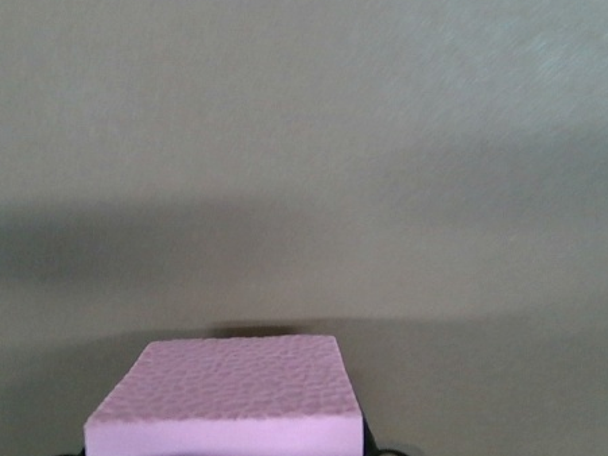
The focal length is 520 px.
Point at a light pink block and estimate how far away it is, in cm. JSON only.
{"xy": [266, 400], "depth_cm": 11.9}
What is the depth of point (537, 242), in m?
0.18
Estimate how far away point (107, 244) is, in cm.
19.2
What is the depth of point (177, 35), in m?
0.18
